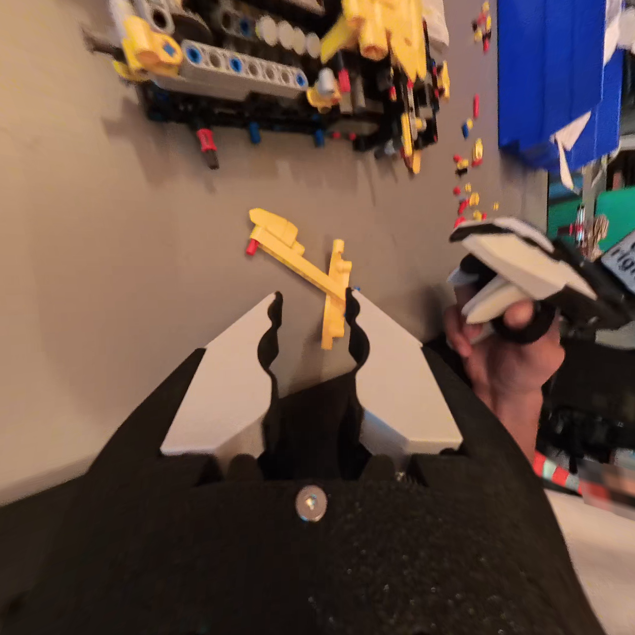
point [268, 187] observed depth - 15.9 centimetres
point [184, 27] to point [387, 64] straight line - 13.2 centimetres
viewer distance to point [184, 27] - 10.6 centimetres
